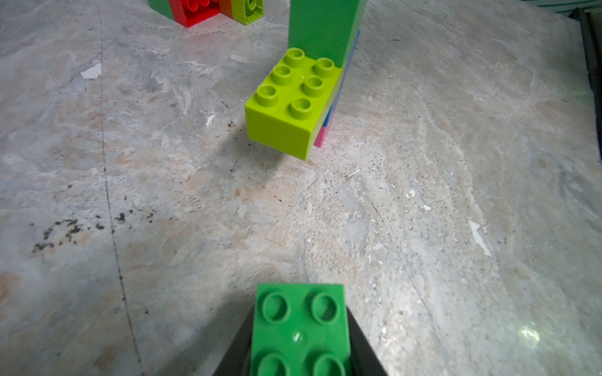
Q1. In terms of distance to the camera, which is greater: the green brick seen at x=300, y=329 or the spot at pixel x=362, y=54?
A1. the spot at pixel x=362, y=54

